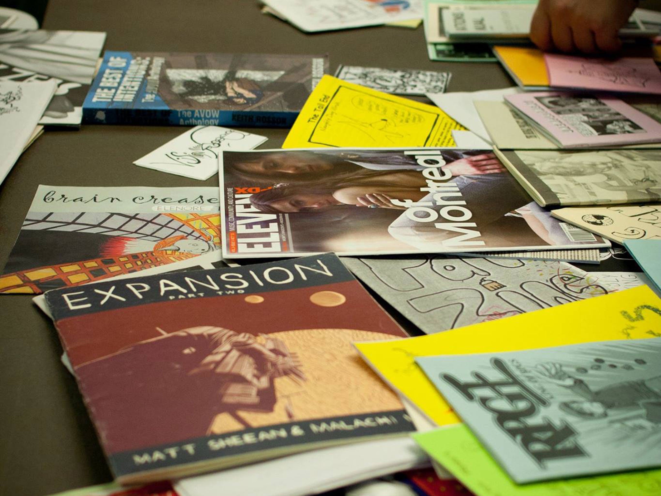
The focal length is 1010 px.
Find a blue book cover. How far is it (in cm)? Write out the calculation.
Location: (201, 88)
Edges: (88, 92), (314, 85)
Apparent size = √((314 − 88)² + (92 − 85)²) = 226 px
Physical size ≈ 19.0 cm
Depth = focal length × physical size / apparent size = 1010 × 19.0 / 226 = 84.9 cm
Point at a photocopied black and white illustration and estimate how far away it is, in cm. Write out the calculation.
Location: (471, 287)
Edges: (344, 263), (608, 289)
Apparent size = √((608 − 344)² + (289 − 263)²) = 265 px
Physical size ≈ 16.5 cm
Depth = focal length × physical size / apparent size = 1010 × 16.5 / 265 = 62.9 cm
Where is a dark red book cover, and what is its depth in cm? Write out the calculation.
Location: (226, 365)
Edges: (75, 367), (403, 336)
Apparent size = √((403 − 75)² + (367 − 336)²) = 329 px
Physical size ≈ 18.0 cm
Depth = focal length × physical size / apparent size = 1010 × 18.0 / 329 = 55.3 cm
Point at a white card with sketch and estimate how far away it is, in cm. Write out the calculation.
Location: (198, 150)
Edges: (133, 162), (263, 136)
Apparent size = √((263 − 133)² + (162 − 136)²) = 133 px
Physical size ≈ 10.1 cm
Depth = focal length × physical size / apparent size = 1010 × 10.1 / 133 = 76.7 cm
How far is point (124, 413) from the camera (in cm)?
51.9
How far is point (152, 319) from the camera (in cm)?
57.8
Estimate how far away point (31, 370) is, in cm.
56.9
